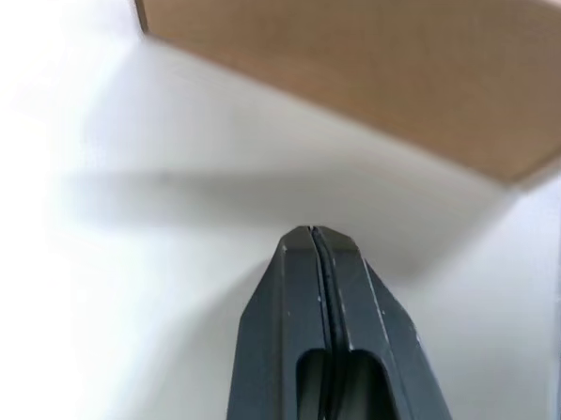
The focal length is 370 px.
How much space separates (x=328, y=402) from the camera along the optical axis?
6.3 cm

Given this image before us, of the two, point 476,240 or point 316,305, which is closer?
point 316,305

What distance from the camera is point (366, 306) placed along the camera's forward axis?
6.3 centimetres

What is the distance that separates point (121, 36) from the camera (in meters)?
0.120

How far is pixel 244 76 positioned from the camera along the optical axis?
119 mm

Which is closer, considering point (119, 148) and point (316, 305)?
point (316, 305)

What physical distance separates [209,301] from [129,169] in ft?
0.142

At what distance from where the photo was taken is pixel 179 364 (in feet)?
0.279

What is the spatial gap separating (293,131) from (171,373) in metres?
0.074

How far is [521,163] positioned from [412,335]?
81 millimetres

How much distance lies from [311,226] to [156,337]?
45 millimetres

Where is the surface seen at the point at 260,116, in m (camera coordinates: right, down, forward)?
(-0.006, -0.028, 0.114)

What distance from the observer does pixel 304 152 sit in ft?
0.364

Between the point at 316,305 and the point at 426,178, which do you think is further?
the point at 426,178

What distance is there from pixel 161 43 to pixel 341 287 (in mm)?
101

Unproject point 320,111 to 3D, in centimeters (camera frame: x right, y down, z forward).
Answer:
(1.3, -3.1, 11.7)

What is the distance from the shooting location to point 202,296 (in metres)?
0.092

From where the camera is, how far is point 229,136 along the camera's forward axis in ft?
0.362

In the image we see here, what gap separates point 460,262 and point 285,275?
0.208 feet

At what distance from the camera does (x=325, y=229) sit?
0.084 metres

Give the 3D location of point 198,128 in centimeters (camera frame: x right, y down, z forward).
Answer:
(-2.4, -2.4, 11.0)
